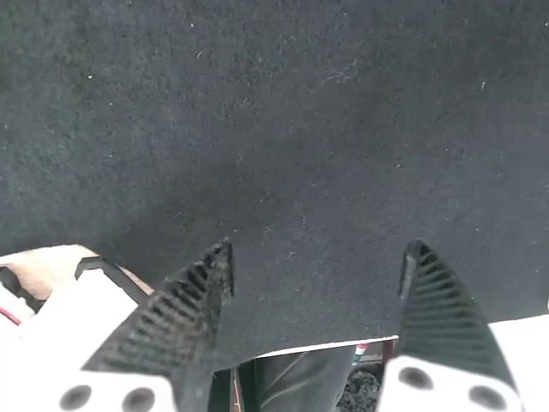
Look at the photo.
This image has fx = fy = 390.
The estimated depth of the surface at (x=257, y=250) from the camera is 219 millimetres.
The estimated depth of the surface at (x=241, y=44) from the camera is 176 millimetres.
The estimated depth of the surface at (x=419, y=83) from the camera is 188 millimetres.
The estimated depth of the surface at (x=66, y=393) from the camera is 73 millimetres.
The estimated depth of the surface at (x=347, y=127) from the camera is 195 millimetres.
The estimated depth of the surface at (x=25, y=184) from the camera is 194 millimetres.
